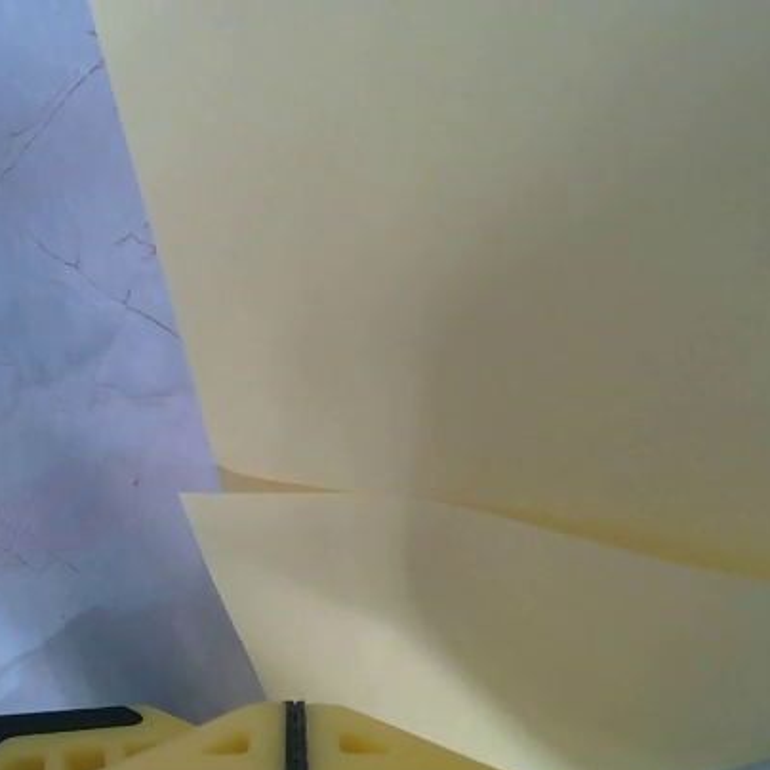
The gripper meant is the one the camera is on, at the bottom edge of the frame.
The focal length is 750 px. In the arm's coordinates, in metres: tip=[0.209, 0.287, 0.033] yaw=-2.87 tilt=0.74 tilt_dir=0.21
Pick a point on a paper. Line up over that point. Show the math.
Paper: pixel (595, 671)
Where the gripper would land: (412, 645)
Gap right in the image ≈ 0.026 m
Gap up in the image ≈ 0.009 m, after correcting for the viewing angle (in raw pixels, the point is below the landing spot)
Image right, in the arm's axes = (cos(yaw), sin(yaw)) = (cos(-2.87), sin(-2.87)) = (-0.963, -0.268)
Image up, in the arm's axes = (-sin(yaw), cos(yaw)) = (0.268, -0.963)
Move = gap right × image right + gap up × image up = 0.026 × (-0.963, -0.268) + 0.009 × (0.268, -0.963) = (-0.023, -0.016) m
Target = tip + move = (0.209, 0.287) + (-0.023, -0.016) = (0.186, 0.271) m
Length of the move = √((-0.023)² + (-0.016)²) = 0.028 m
Lined up to begin with (within 0.02 m)? 0.028 ≥ 0.02, so no
